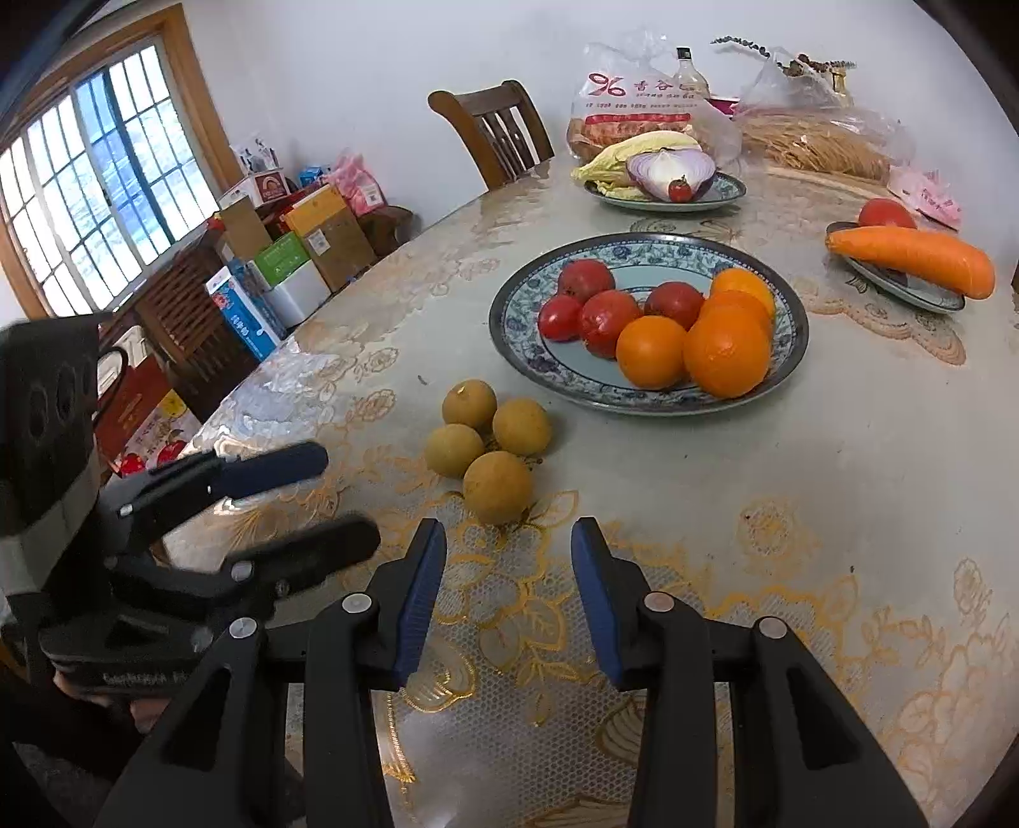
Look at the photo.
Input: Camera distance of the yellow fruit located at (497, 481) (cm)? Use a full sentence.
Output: The distance from the camera to the yellow fruit located at (497, 481) is 13.5 cm.
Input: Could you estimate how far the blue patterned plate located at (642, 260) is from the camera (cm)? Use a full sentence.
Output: The distance between the lens and the blue patterned plate located at (642, 260) is 24.2 cm.
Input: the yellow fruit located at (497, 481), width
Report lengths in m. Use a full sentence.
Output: Edge to edge, the yellow fruit located at (497, 481) spans 0.025 m.
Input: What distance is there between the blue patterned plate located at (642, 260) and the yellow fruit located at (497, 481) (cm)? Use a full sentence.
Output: The direct distance between the blue patterned plate located at (642, 260) and the yellow fruit located at (497, 481) works out to 19.7 cm.
